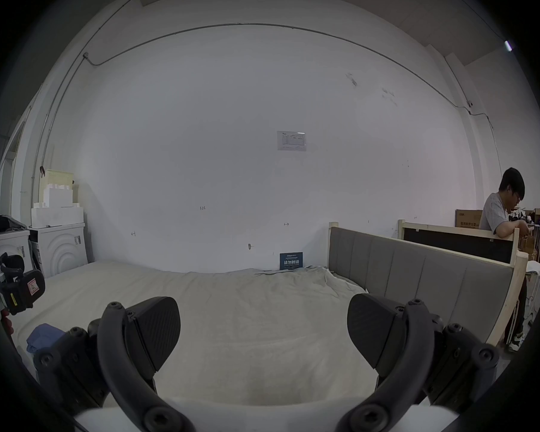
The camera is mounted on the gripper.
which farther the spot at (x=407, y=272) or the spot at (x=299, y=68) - The spot at (x=299, y=68)
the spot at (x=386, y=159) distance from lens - 52 inches
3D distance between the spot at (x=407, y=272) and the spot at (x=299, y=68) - 70 inches
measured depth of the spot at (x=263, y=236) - 48 inches
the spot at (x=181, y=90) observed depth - 43 inches
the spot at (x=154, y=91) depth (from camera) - 42 inches
